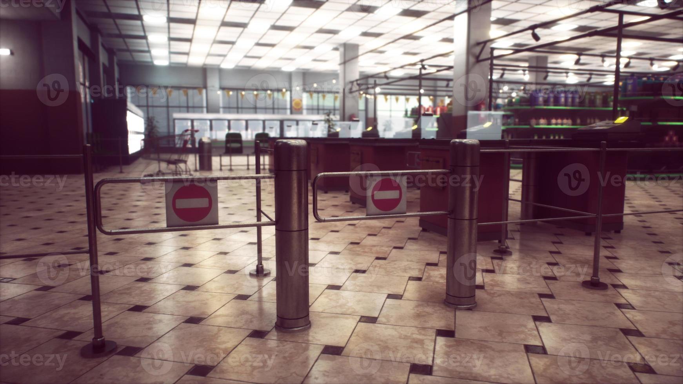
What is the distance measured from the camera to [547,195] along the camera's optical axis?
445 centimetres

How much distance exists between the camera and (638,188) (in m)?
7.80

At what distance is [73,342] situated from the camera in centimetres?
196

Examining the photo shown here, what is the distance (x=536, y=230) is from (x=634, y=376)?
2739 millimetres

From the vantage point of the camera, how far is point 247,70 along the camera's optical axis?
20500mm

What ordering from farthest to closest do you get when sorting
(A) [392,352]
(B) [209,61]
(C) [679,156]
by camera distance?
1. (B) [209,61]
2. (C) [679,156]
3. (A) [392,352]

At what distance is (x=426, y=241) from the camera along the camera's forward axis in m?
3.85

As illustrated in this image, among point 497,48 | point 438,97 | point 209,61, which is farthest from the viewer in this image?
point 438,97

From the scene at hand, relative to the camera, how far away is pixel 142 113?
62.3 feet

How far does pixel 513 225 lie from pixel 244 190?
15.1 feet

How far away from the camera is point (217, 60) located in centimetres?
1748

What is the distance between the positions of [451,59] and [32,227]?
14.2m

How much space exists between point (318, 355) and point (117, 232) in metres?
0.94

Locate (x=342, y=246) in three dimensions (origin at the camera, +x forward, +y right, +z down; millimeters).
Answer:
(3711, 12, 457)

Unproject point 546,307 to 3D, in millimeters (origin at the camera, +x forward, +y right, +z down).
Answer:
(2377, 1103, 620)

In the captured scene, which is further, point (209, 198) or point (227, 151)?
point (227, 151)

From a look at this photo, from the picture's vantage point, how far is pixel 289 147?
1.89m

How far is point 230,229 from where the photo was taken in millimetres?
4512

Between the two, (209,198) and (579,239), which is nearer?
(209,198)

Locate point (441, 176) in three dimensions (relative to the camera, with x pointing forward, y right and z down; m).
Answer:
(3.86, 0.87, -0.14)

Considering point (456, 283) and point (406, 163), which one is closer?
point (456, 283)

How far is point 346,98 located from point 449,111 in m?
4.64

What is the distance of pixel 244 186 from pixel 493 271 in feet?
19.6
